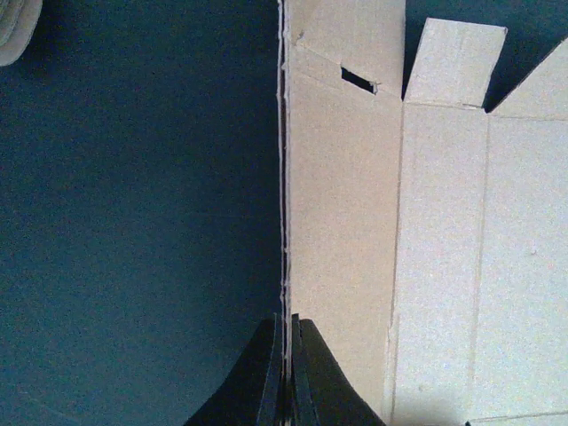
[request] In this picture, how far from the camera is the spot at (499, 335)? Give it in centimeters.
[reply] 19.8 cm or so.
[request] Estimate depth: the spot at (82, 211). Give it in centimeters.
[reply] Around 16.8 cm.
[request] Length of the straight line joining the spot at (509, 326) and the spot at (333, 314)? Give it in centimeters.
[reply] I'd say 10.7 cm.
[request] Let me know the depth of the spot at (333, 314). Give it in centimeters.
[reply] The depth is 18.0 cm.
